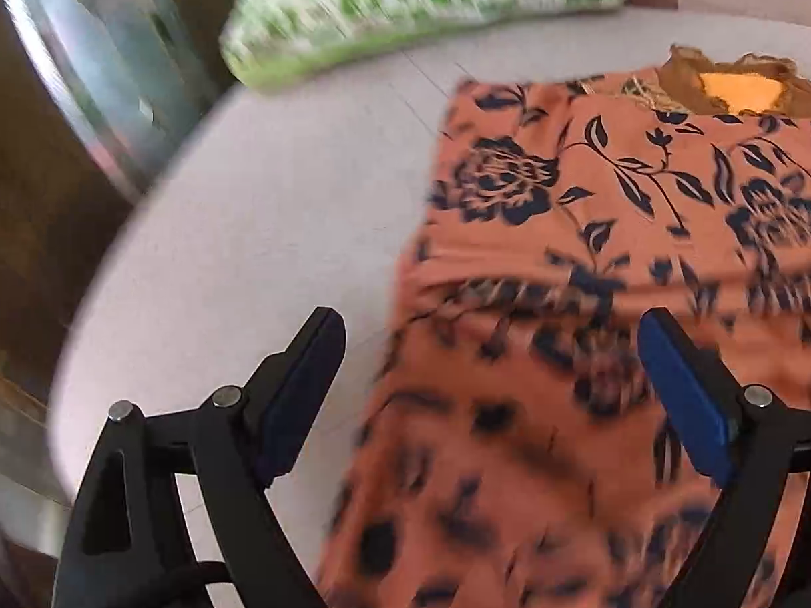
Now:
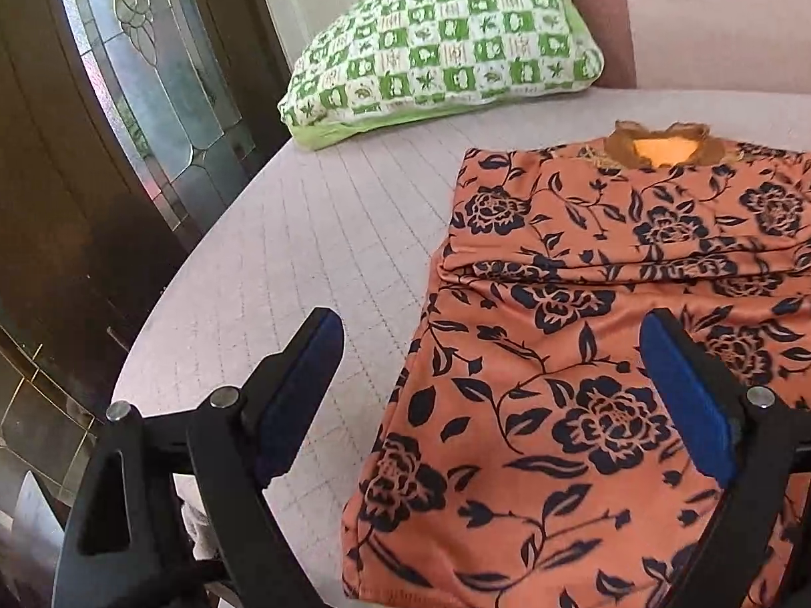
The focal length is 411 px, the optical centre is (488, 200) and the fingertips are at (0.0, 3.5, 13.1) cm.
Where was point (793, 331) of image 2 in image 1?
out of view
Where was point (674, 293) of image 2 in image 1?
[800, 341]
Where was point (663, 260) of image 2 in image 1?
[776, 276]
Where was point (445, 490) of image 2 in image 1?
out of view
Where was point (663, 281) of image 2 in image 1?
[780, 317]
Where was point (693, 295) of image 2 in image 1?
out of view
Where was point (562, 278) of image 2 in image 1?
[621, 313]
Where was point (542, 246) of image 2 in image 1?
[582, 247]
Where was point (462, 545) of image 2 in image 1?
out of view
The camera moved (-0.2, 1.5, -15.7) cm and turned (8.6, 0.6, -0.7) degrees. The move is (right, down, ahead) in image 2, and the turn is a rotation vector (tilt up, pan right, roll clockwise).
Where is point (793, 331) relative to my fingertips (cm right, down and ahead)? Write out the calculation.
Same point in image 1: out of view, so can't triangulate
Depth ~ 23.8 cm
Right of the camera ~ 23.4 cm
Down from the camera ~ 10.0 cm
Offset = (right, down, depth) - fingertips = (23.4, 10.0, 23.8) - (0.0, 3.5, 13.1) = (23.4, 6.5, 10.7) cm
Would closing now pinch that exact spot? no
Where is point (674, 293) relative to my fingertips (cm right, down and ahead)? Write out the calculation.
Same point in image 1: (800, 341)
Lens distortion: too large to triangulate
Depth ~ 28.6 cm
Right of the camera ~ 14.3 cm
Down from the camera ~ 7.1 cm
Offset = (right, down, depth) - fingertips = (14.3, 7.1, 28.6) - (0.0, 3.5, 13.1) = (14.3, 3.6, 15.5) cm
Would closing now pinch that exact spot? no
